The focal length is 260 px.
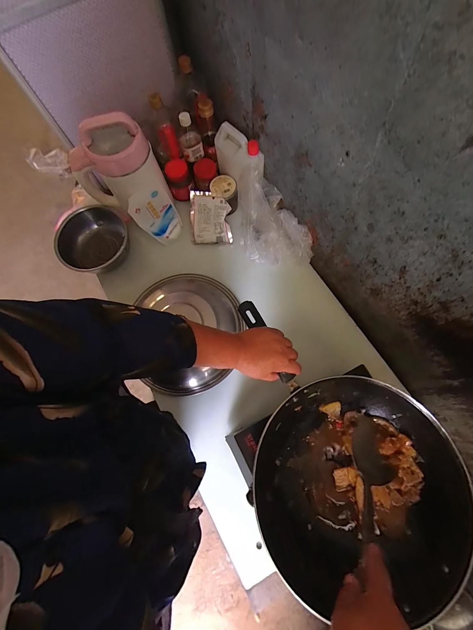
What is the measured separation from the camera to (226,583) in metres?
1.079

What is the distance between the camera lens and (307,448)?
55.0cm

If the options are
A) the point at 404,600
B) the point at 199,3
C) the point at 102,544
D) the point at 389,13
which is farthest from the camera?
the point at 199,3

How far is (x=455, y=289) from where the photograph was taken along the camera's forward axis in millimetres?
424

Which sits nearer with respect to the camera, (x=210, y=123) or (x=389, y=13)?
(x=389, y=13)

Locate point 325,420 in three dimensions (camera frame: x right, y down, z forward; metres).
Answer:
(0.189, 0.225, 0.563)

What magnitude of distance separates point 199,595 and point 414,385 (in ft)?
3.882

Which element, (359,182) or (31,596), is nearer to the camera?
(31,596)

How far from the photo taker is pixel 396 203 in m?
0.440

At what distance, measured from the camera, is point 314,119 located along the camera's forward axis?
51.5cm

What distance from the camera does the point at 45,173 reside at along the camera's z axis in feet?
5.994

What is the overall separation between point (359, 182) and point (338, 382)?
37.7 centimetres

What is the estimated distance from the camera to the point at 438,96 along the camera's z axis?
1.021 ft

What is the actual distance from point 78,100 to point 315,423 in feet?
4.312

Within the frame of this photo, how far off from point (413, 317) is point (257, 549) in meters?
0.643

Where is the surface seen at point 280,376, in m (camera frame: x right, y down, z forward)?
(0.080, 0.113, 0.489)

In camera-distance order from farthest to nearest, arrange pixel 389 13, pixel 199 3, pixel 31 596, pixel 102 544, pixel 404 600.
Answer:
pixel 199 3 → pixel 404 600 → pixel 389 13 → pixel 102 544 → pixel 31 596

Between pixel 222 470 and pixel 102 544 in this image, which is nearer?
pixel 102 544

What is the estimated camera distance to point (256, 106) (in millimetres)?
678

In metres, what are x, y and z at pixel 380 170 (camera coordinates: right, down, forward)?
(0.240, -0.241, 0.441)

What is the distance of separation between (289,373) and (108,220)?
81.9cm

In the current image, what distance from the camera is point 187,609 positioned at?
1045mm

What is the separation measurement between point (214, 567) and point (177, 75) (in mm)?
1809
